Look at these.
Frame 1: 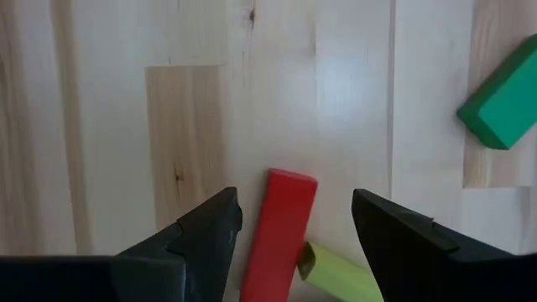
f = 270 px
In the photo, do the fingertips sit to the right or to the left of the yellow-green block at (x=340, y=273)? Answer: left
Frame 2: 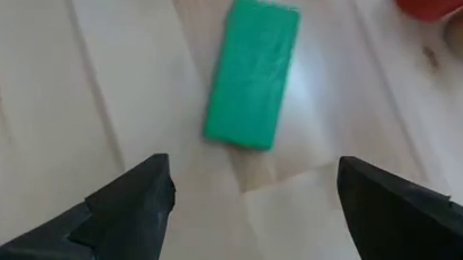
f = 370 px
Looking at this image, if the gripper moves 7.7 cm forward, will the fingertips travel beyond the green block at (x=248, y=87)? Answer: Yes.
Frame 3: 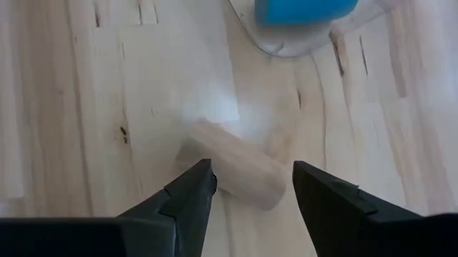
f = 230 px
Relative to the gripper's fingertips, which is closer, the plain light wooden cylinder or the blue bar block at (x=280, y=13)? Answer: plain light wooden cylinder
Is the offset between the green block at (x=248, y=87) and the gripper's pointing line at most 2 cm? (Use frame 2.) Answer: Yes.
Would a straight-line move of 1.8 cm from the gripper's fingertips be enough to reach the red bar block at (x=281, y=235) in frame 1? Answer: No.
